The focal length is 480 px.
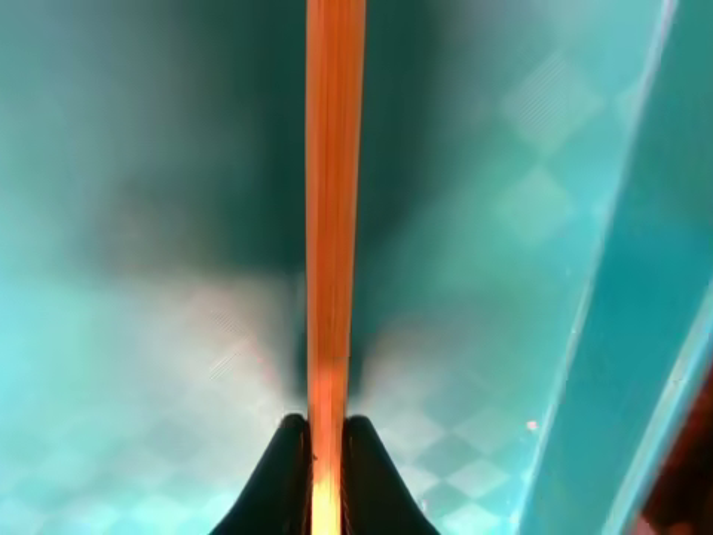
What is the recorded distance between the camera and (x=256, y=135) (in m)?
0.074

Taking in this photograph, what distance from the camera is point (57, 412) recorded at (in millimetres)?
98

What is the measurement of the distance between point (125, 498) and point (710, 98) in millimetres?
140

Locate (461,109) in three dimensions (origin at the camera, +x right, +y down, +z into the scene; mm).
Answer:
(16, -25, 76)

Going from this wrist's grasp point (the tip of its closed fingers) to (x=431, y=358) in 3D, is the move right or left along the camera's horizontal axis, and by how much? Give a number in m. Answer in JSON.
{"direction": "right", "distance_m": 0.022}

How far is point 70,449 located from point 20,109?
0.244 feet

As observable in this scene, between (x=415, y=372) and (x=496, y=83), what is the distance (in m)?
0.056

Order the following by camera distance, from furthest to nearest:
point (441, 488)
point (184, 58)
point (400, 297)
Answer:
point (441, 488), point (400, 297), point (184, 58)

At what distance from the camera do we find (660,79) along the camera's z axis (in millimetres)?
76

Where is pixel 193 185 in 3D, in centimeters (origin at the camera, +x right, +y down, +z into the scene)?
(-2.7, -1.3, 7.7)

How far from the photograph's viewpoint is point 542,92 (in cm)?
7.6

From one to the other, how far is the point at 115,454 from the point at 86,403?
0.63 inches

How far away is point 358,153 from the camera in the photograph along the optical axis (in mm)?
78

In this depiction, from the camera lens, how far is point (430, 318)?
94 millimetres

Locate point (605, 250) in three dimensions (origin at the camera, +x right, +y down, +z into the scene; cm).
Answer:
(4.5, -0.3, 9.1)

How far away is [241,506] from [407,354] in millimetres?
46

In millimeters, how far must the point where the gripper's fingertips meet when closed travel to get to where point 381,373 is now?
18

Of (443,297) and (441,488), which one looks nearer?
(443,297)

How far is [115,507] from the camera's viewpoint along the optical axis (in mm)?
114

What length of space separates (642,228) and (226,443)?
0.093 m

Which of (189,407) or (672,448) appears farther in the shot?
(672,448)

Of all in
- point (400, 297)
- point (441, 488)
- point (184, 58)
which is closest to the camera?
point (184, 58)

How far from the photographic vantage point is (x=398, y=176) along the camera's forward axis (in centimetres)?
8.0

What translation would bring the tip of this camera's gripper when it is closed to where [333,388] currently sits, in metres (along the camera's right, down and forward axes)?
(0.002, -0.010, 0.001)

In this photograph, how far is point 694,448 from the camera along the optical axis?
0.401ft

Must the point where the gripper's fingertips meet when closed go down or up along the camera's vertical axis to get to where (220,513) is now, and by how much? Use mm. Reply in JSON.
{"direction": "down", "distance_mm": 27}

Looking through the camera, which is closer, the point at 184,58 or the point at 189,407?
the point at 184,58
